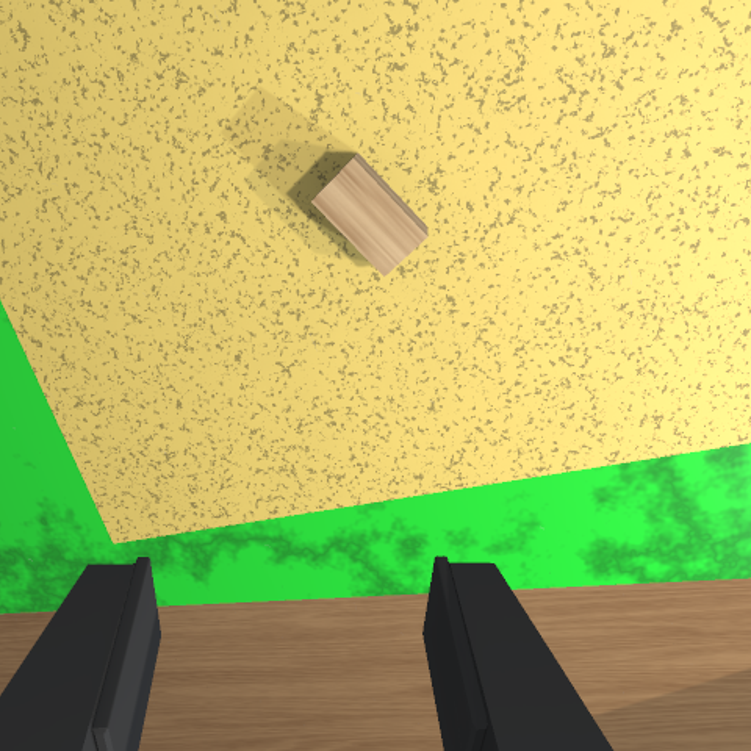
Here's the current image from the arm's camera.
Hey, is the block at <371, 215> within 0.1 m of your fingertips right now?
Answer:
no
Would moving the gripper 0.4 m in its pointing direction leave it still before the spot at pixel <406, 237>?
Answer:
no
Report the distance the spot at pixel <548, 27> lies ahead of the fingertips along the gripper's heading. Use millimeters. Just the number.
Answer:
264
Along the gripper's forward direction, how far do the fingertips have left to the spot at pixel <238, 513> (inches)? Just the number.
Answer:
9.9
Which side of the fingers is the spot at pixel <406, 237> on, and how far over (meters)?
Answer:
0.051 to the right
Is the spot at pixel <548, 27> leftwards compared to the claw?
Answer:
no
